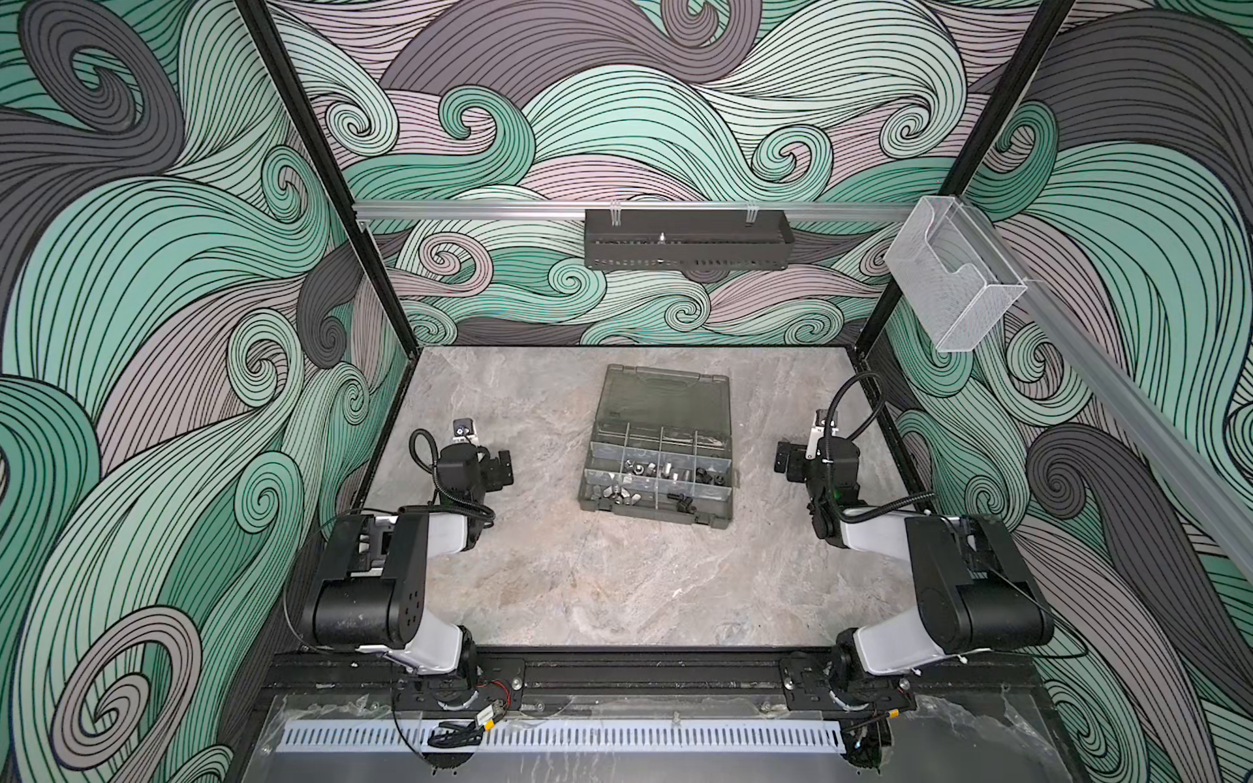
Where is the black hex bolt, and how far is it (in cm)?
(684, 506), 93.4 cm
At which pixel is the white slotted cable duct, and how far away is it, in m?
(490, 735), 0.712 m
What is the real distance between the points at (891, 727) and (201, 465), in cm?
106.3
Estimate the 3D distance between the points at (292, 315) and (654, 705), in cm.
88.4
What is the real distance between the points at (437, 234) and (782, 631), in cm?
102.7
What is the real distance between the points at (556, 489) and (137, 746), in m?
0.644
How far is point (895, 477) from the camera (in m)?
0.995
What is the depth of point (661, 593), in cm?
84.8
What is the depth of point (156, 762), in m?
0.581
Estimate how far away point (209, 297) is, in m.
0.656
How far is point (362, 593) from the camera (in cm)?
45.1
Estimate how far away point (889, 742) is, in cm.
70.6
